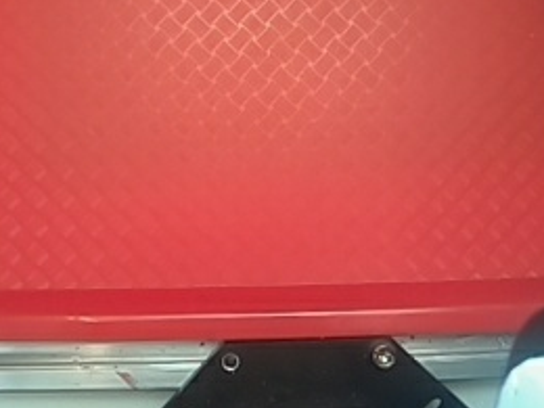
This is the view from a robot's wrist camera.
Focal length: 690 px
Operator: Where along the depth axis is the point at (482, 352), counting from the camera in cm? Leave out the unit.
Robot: 29.1
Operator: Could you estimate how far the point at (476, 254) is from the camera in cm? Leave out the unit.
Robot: 28.4
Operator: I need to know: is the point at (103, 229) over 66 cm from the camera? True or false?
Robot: false
